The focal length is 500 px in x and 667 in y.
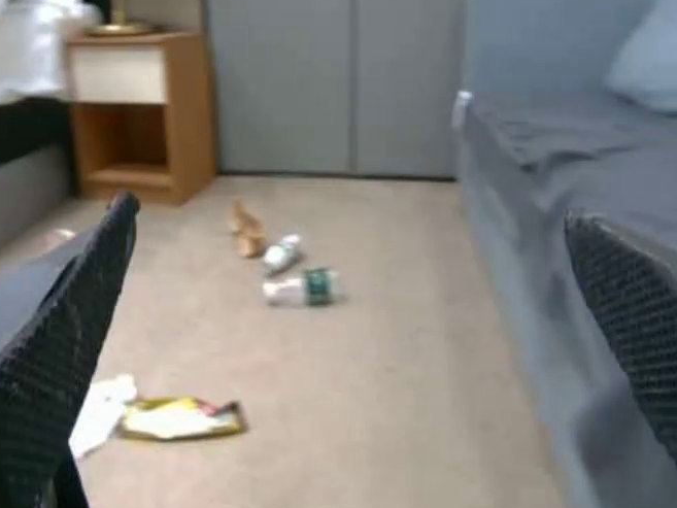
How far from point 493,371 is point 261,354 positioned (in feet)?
1.392

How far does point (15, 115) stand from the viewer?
1.357 m

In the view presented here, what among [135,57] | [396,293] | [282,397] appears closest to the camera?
[282,397]

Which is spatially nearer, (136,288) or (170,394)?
(170,394)

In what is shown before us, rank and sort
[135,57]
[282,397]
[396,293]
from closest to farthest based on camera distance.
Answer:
[282,397]
[396,293]
[135,57]

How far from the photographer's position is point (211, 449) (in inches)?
29.53

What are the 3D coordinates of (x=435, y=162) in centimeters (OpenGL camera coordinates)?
(34.8, 25.0, -183.0)

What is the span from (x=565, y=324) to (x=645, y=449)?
0.147 meters

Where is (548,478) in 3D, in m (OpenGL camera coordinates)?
(0.288, -0.232, -0.709)

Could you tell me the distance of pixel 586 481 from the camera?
0.556 metres

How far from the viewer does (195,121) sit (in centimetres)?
170.5

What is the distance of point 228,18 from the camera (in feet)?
5.729

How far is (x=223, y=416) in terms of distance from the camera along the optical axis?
0.806 metres

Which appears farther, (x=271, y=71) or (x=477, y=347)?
(x=271, y=71)

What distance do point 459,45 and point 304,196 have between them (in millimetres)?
652

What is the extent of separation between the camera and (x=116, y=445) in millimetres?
757

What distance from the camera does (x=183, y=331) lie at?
101.9cm

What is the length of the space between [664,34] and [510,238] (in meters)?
0.603

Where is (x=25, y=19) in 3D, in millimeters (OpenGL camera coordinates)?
(-885, 497, -1349)

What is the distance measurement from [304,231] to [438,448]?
783 mm

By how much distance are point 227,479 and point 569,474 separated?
1.459ft

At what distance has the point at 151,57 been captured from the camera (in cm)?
149.2
